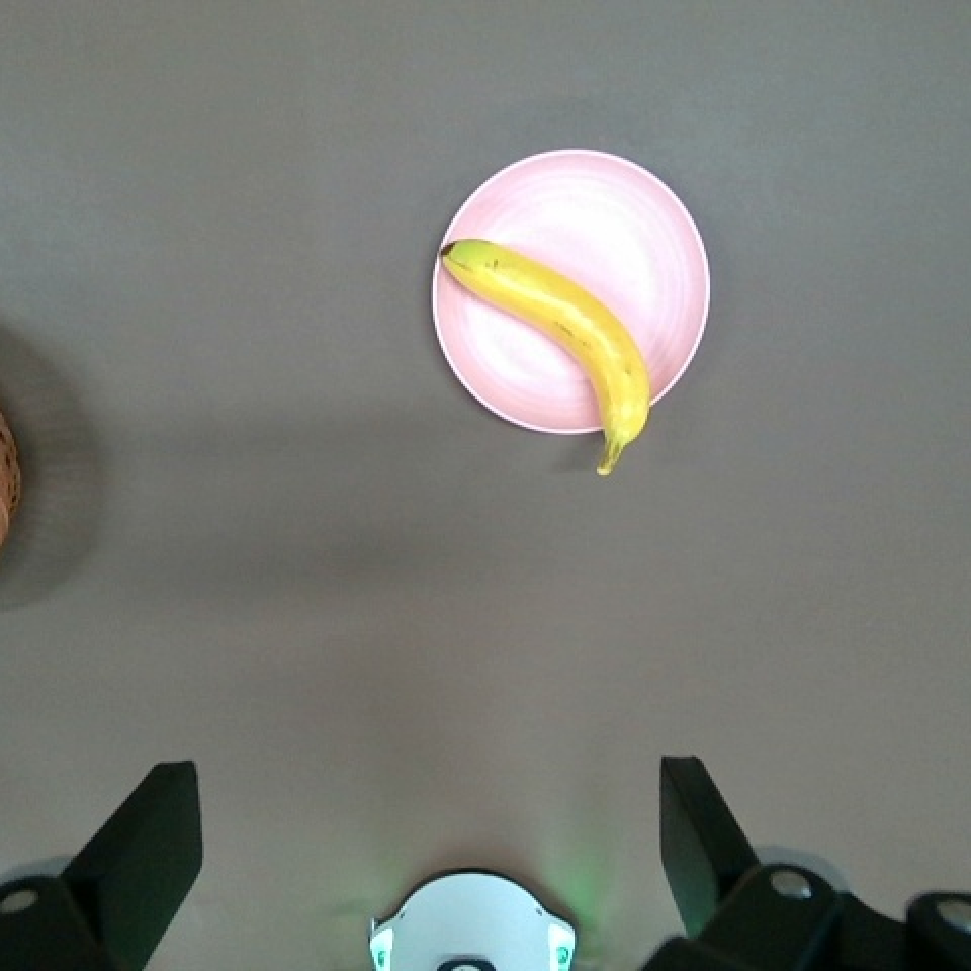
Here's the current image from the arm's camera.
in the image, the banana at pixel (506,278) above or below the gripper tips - above
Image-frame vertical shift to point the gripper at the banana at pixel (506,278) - up
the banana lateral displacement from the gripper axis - right 3.1 cm
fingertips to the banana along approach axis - 39.6 cm
